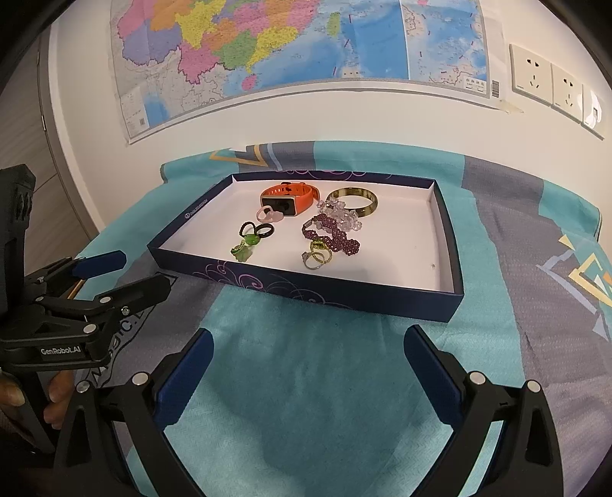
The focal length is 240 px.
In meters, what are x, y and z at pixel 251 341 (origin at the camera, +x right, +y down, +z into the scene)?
(-0.039, 0.055, 0.158)

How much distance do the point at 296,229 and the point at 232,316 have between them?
0.117 meters

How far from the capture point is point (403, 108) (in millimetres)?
283

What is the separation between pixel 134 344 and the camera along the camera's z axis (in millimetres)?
159

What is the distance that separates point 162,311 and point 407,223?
26.3 centimetres

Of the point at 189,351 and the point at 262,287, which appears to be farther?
the point at 262,287

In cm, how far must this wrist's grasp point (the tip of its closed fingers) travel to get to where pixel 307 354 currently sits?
2.8

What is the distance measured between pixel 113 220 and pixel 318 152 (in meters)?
1.144

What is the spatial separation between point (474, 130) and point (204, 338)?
1.402ft

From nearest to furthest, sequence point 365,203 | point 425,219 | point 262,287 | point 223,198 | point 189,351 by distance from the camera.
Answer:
point 189,351 → point 262,287 → point 425,219 → point 365,203 → point 223,198

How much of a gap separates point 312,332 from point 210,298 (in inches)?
3.83

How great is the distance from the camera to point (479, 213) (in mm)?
229

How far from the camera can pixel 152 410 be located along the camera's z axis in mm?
52

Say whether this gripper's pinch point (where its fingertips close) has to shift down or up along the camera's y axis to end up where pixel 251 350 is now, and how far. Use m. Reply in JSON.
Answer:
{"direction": "down", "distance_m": 0.023}

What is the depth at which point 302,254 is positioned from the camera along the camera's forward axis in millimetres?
215

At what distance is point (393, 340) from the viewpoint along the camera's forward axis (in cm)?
14.4

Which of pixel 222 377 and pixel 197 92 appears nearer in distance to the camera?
pixel 222 377

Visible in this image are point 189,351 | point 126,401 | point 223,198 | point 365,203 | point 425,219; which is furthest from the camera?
point 223,198

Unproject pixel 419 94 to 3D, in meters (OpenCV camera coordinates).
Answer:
(0.171, -0.260, 0.257)

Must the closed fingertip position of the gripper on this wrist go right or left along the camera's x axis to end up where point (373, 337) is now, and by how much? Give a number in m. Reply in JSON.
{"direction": "right", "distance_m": 0.043}

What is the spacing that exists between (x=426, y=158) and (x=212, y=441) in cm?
41.9

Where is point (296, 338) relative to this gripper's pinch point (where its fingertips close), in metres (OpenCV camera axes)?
(-0.008, 0.015, 0.027)

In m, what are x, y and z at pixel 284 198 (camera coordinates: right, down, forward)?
(-0.025, -0.073, 0.254)

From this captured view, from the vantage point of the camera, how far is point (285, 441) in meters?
0.104

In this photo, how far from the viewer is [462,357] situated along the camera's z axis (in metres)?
0.122

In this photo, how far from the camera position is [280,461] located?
95 mm

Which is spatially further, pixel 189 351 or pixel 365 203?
pixel 365 203
